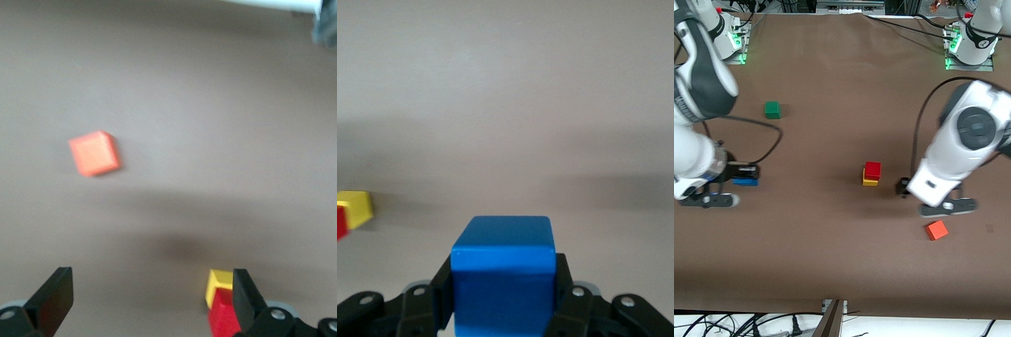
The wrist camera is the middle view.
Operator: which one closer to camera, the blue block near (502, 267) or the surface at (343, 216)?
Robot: blue block near (502, 267)
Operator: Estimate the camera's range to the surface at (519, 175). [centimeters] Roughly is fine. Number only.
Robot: 43
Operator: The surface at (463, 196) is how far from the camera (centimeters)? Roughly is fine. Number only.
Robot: 46
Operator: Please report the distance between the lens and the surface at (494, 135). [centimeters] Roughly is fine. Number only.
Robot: 42
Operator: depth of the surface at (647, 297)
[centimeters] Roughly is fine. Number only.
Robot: 44
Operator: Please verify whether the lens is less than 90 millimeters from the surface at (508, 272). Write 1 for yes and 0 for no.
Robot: 0
